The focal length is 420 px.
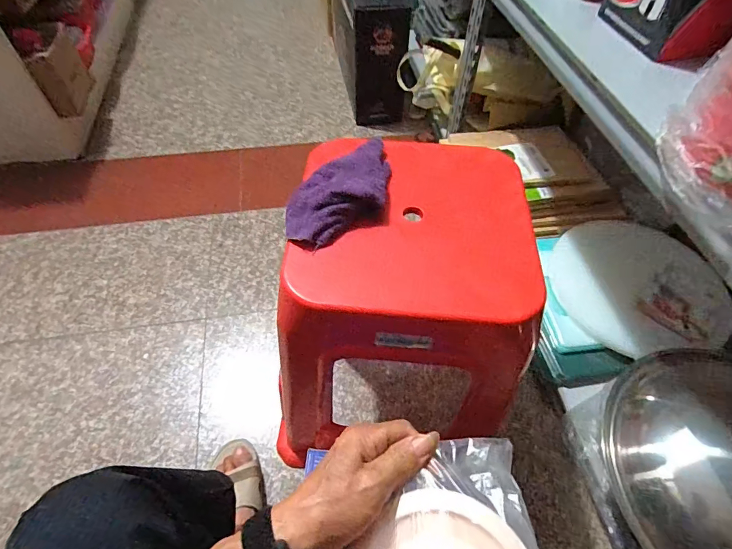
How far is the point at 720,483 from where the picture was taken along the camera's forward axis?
0.591 metres

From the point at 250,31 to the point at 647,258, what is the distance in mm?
1795

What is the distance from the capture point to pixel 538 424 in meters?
0.845

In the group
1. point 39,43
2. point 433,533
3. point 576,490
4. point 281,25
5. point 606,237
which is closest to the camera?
point 433,533

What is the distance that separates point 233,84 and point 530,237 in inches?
58.95

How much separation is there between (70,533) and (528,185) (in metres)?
1.047

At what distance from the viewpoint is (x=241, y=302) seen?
3.304 feet

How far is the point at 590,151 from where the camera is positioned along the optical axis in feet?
3.786

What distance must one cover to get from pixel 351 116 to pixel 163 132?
25.25 inches

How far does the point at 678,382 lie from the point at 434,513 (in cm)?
58.3

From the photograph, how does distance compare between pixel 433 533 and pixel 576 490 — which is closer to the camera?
pixel 433 533

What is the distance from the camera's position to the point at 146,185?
50.50 inches

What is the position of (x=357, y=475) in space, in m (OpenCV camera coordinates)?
(-0.006, 0.149, 0.307)

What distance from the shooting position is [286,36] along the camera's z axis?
187.4 centimetres

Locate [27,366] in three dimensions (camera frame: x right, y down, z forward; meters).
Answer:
(-0.733, 0.200, 0.901)

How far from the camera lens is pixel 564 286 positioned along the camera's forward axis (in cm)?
92.8

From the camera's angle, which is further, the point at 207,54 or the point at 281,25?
the point at 281,25

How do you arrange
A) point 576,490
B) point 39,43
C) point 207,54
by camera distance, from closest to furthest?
point 576,490, point 39,43, point 207,54

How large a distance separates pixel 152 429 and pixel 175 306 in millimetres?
293

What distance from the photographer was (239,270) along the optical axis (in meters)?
1.064

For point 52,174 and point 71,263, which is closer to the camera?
point 71,263

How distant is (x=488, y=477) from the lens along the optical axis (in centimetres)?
33.4

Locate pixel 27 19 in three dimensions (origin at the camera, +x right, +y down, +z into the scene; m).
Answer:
(-0.929, -0.700, 1.140)
